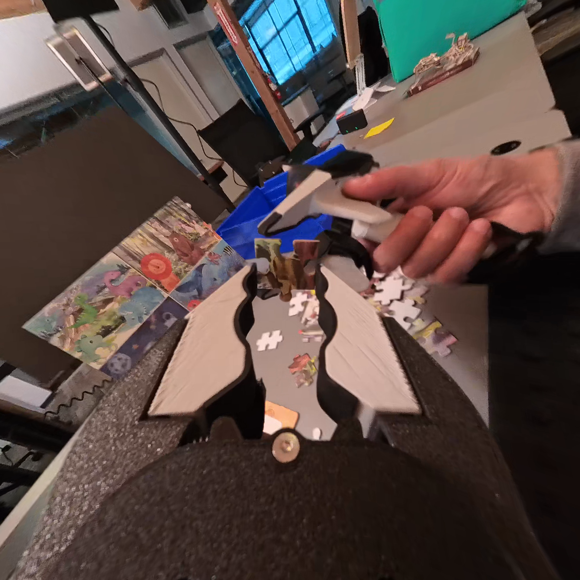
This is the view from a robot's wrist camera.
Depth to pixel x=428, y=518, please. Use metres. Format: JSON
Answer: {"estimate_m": 0.042}
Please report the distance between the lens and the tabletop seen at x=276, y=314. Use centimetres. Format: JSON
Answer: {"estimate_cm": 40.4}
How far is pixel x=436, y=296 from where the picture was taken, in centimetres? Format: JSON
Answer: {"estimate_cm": 26.4}
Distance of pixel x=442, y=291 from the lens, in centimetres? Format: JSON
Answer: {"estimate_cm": 26.5}
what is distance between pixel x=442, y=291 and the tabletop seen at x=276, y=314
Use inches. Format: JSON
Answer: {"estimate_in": 9.3}
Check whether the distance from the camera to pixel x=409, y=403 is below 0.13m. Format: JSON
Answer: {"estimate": true}
